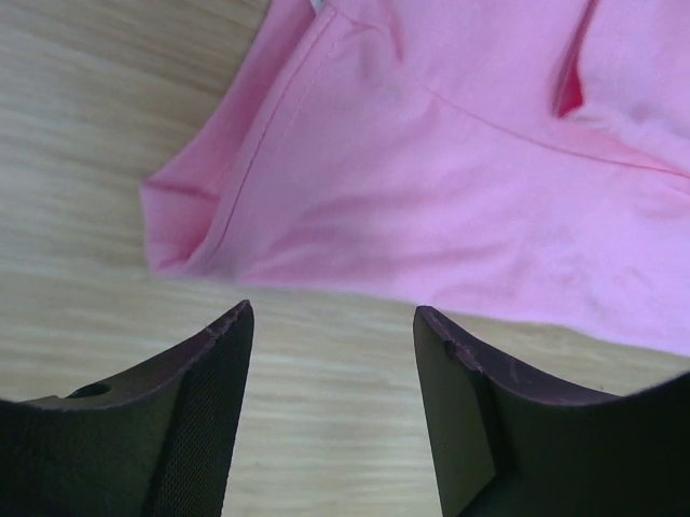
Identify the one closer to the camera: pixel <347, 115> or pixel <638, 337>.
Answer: pixel <347, 115>
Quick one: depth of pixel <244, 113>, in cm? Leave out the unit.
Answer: 14.3
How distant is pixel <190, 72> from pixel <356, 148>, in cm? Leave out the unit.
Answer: 6.2
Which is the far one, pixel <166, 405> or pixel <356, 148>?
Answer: pixel <356, 148>
